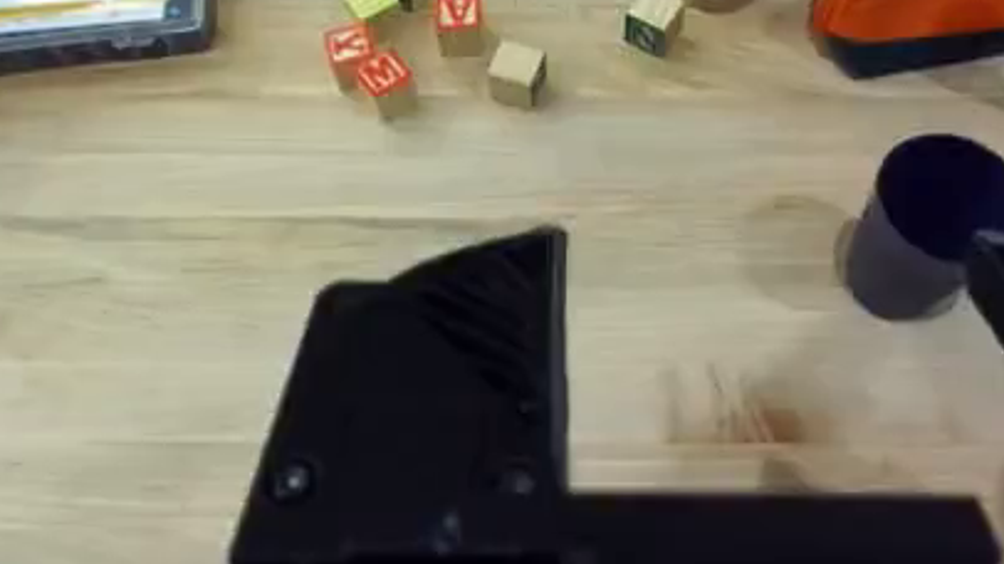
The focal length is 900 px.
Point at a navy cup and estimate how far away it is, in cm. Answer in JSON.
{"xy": [931, 226], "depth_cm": 51.4}
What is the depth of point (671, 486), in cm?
48.3
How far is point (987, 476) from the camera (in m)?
0.485
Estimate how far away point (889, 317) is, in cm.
52.7
